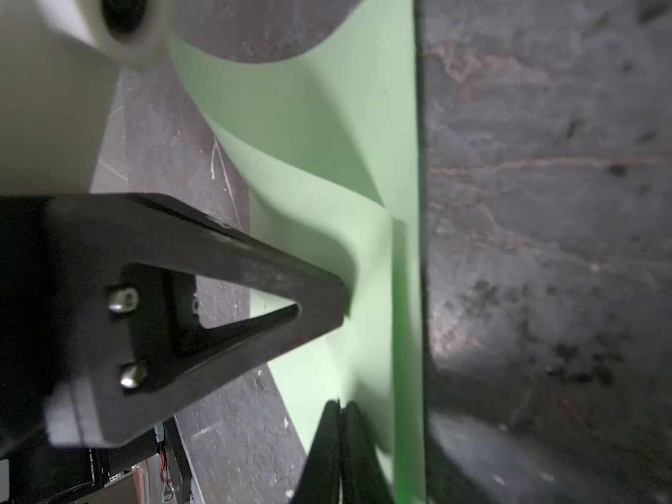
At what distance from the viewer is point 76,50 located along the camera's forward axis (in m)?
0.08

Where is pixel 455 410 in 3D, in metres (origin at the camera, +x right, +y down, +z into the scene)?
(0.032, 0.040, 0.074)

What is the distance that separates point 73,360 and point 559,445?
117mm

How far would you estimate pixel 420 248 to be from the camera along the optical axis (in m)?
0.08

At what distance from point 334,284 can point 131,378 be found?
2.46 inches

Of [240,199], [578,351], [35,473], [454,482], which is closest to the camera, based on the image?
[578,351]

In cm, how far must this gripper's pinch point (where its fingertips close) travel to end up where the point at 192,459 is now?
30.8

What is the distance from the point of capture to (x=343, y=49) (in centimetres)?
8.5

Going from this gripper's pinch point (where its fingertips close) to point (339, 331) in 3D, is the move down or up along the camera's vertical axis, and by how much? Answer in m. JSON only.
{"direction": "up", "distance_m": 0.023}

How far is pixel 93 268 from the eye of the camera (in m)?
0.07

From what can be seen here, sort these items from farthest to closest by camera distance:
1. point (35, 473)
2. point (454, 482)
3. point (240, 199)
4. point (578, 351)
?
point (35, 473), point (240, 199), point (454, 482), point (578, 351)

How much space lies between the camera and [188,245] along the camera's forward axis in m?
0.08

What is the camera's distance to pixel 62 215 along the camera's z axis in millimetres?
69

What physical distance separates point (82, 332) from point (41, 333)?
1.0 cm

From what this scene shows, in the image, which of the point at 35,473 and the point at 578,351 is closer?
the point at 578,351

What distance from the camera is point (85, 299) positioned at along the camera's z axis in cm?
7.3

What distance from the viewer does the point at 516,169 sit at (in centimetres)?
5.8

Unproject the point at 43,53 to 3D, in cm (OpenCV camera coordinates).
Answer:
(-7.5, -4.8, 7.4)

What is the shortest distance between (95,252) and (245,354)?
47mm

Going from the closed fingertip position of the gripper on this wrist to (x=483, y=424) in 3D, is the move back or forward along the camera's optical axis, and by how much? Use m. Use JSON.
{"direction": "back", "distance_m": 0.025}

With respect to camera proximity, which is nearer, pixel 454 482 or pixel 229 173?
pixel 454 482

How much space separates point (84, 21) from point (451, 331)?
12.2 centimetres

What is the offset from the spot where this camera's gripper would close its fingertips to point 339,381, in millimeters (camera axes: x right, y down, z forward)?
(0, -4, 13)

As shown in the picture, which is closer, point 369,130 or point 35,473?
point 369,130

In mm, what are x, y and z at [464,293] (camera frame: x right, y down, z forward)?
(32, 10, 69)

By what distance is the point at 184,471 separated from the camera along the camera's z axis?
322 mm

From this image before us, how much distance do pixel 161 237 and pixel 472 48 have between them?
8.7 centimetres
